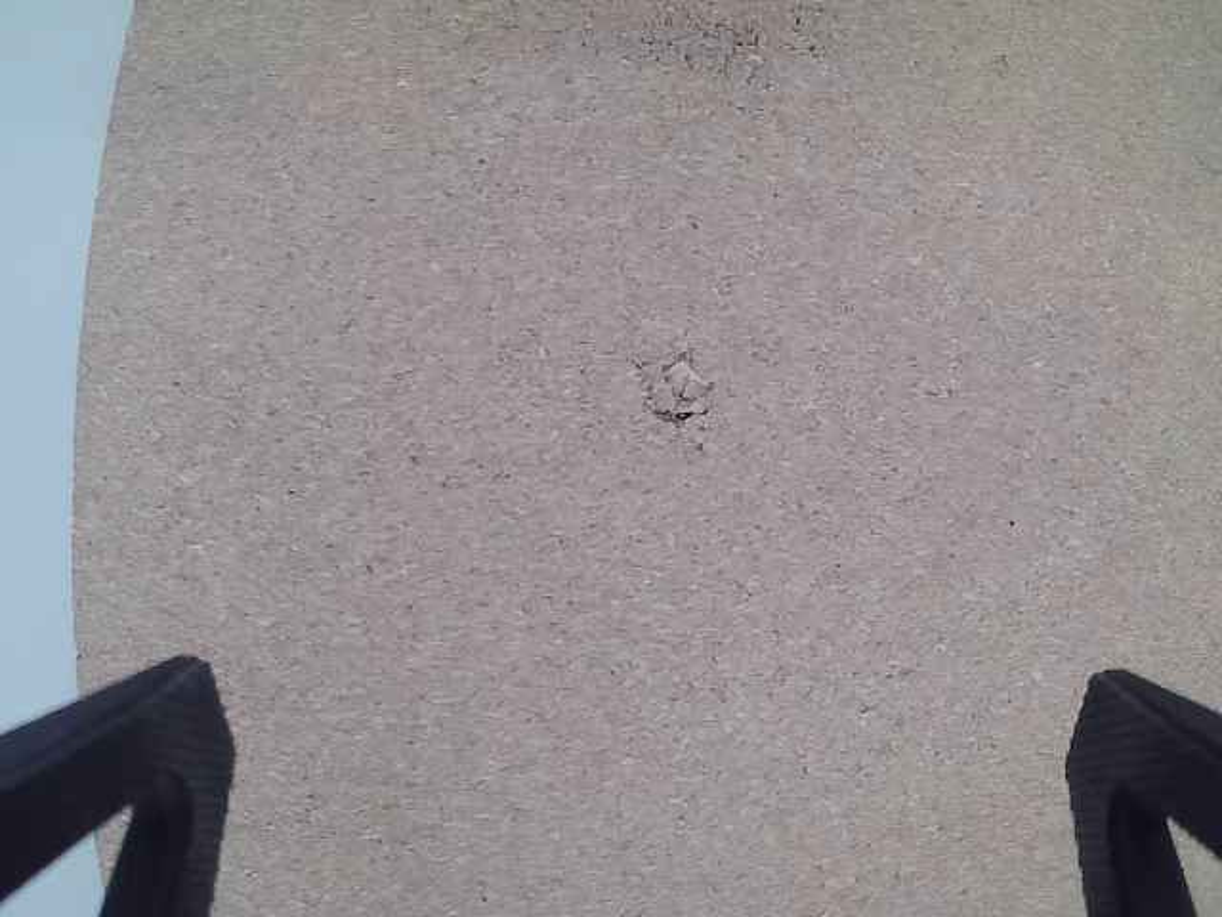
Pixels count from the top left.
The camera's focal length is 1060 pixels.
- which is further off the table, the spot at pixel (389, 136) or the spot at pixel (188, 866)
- The spot at pixel (188, 866).
